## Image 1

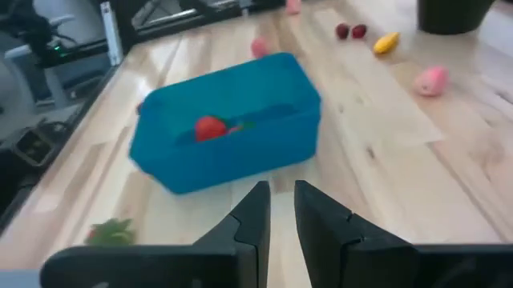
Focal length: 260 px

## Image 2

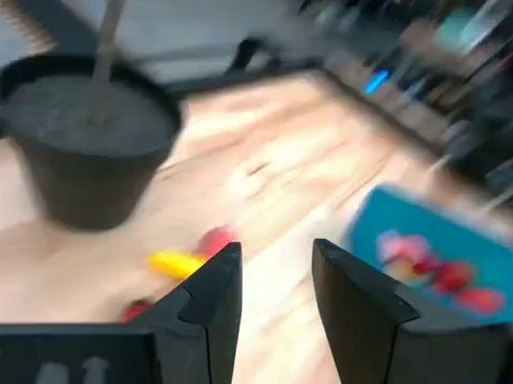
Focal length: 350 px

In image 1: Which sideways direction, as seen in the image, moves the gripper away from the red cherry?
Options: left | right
left
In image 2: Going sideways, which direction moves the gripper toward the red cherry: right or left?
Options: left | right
right
